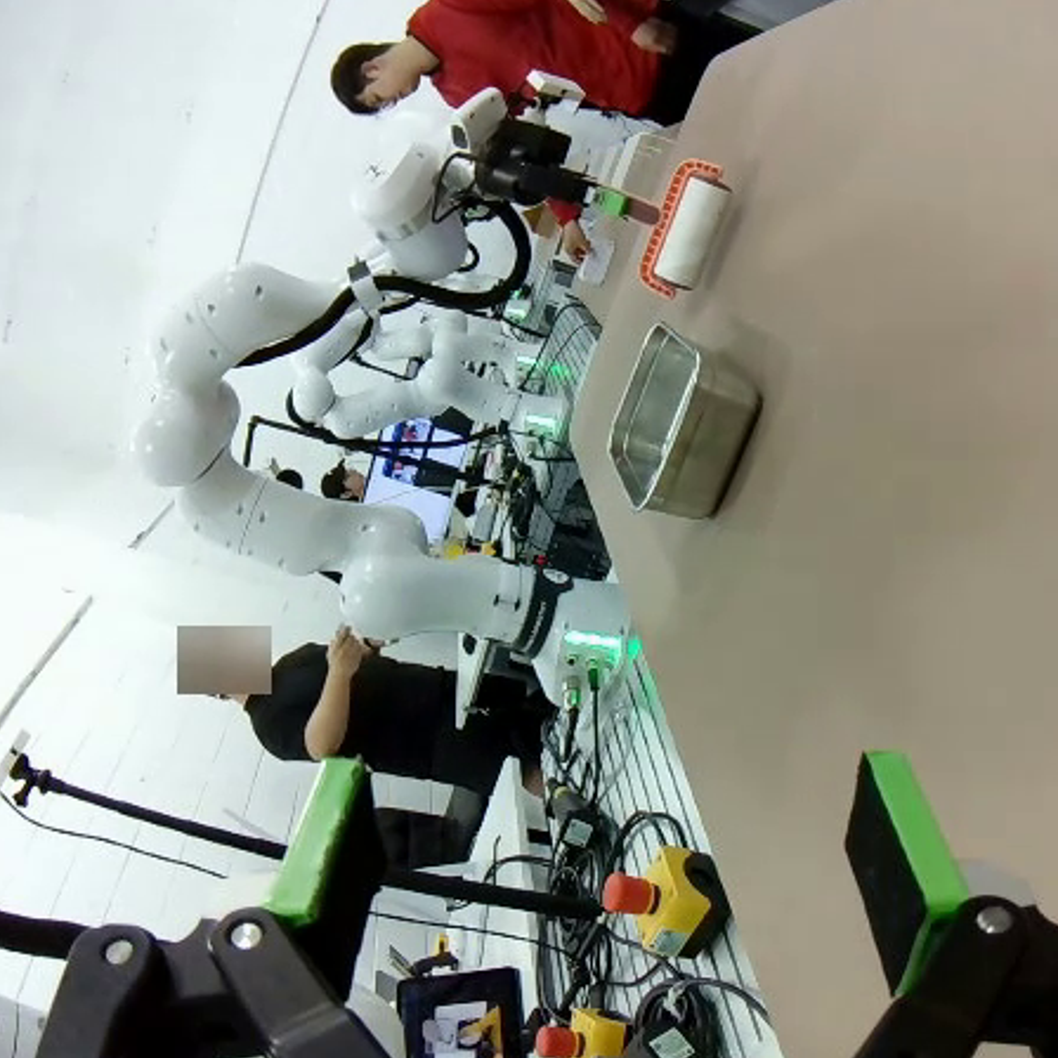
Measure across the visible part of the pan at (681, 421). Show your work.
True size ≈ 12.5 cm
Edge pixels: (651, 510), (713, 350)
Apparent size = √((713 − 651)² + (510 − 350)²) = 172 px
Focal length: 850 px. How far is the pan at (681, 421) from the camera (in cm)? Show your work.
Distance = focal length × true size / apparent size = 850 × 12.5 / 172 = 61.8 cm
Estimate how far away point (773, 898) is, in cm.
41.2
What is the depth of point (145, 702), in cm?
356.1
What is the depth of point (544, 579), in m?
1.15
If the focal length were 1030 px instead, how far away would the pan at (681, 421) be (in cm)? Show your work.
Distance = focal length × true size / apparent size = 1030 × 12.5 / 172 = 74.9 cm
